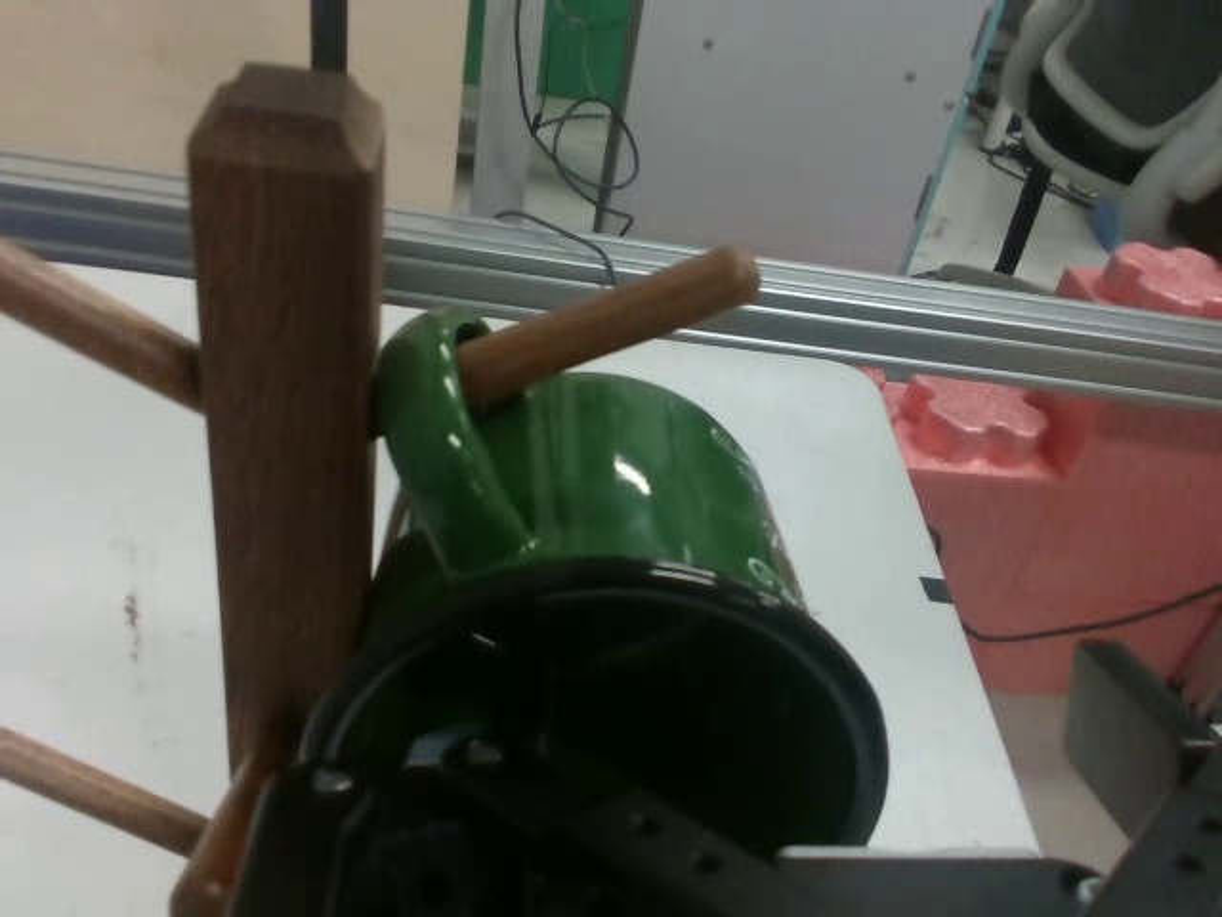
grip width for the post at (287, 142) - 2.3 cm
the green mug at (587, 597) depth from viewpoint - 16.2 cm
the post at (287, 142) z distance from camera - 14.5 cm
